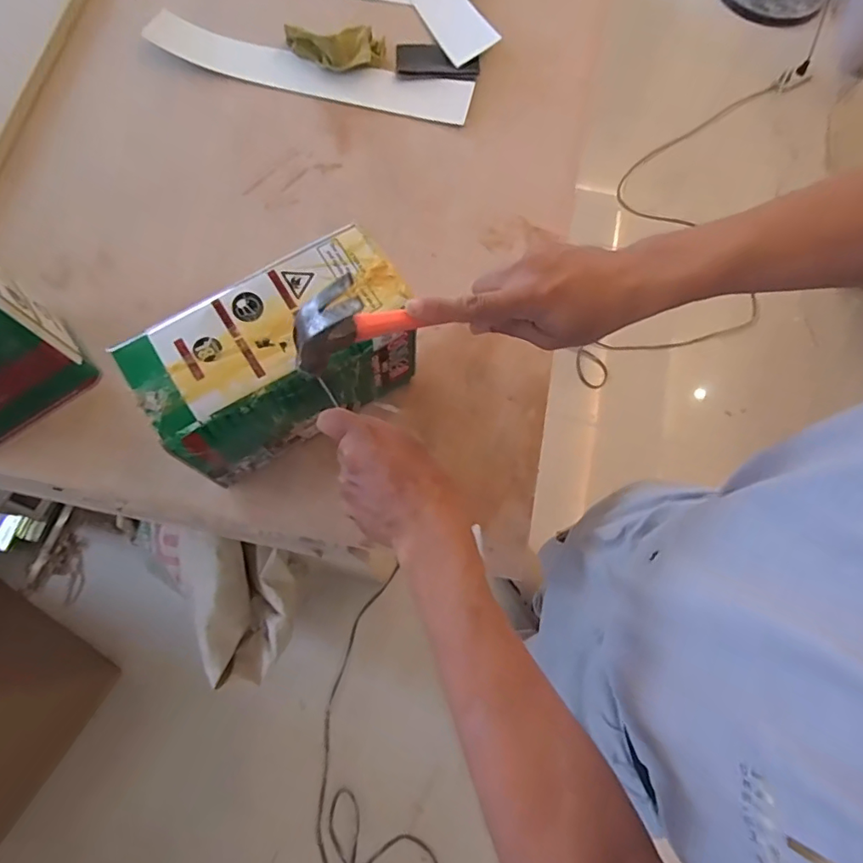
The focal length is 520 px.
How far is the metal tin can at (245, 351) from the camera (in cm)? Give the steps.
Edges: (151, 426), (407, 291)
True size ≈ 26.1 cm
Apparent size = √((407 − 151)² + (426 − 291)²) = 289 px
Depth = focal length × true size / apparent size = 520 × 26.1 / 289 = 47.0 cm
